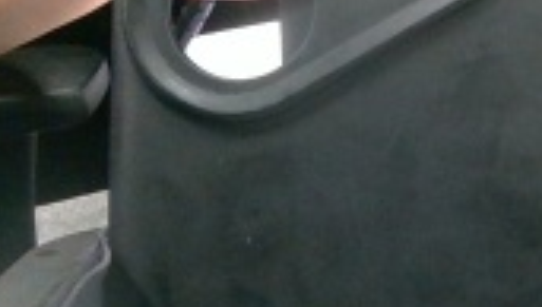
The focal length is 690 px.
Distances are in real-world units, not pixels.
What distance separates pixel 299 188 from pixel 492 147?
23mm

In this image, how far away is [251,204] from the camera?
7.9 centimetres

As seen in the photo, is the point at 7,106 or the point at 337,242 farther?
the point at 7,106

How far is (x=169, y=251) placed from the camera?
81 millimetres

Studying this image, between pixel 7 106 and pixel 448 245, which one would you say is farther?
pixel 7 106

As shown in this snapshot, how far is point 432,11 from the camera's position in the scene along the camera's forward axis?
0.259ft

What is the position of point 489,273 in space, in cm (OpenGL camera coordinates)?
(2.6, -1.4, -7.8)

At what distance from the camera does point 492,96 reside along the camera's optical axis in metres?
0.079

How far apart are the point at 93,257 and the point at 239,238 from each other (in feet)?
0.060

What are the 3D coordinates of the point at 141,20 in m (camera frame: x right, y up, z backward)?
(-0.015, 0.015, -0.083)

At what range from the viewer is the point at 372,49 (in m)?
0.079

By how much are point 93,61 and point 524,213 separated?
13.68 inches

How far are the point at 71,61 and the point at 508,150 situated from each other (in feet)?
1.141

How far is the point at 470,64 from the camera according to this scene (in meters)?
0.079

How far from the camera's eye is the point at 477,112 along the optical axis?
0.079 meters

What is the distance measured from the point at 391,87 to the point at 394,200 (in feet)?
0.043

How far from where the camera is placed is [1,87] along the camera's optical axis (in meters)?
0.365

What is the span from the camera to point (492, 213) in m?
0.078

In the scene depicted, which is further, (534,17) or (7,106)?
(7,106)

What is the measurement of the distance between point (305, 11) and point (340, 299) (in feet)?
0.111

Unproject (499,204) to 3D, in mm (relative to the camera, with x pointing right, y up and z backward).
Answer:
(27, -6, -78)
